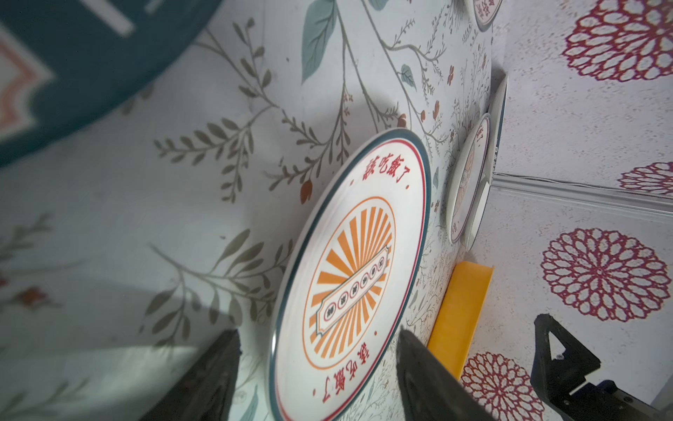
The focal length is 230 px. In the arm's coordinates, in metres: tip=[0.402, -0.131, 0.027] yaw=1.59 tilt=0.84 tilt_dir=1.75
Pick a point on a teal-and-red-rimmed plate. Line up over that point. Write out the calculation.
Teal-and-red-rimmed plate: pixel (349, 278)
Where the gripper would land: (285, 321)
Error right in the picture ≈ 0.057 m
Error up in the picture ≈ -0.011 m, ignoring height (the point only appears above the landing spot because of the viewpoint)
Picture right, in the arm's axes = (cos(yaw), sin(yaw)) = (cos(1.59), sin(1.59)) = (-0.019, 1.000)
Picture up, in the arm's axes = (-sin(yaw), cos(yaw)) = (-1.000, -0.019)
Move = error right * picture right + error up * picture up = 0.057 * (-0.019, 1.000) + (-0.011) * (-1.000, -0.019) = (0.010, 0.057) m
Goal = tip + move = (0.402, -0.131) + (0.010, 0.057) = (0.412, -0.074) m
Distance to move = sqrt(0.010^2 + 0.057^2) = 0.058 m
Lined up to begin with (within 0.02 m)? 0.058 >= 0.02, so no
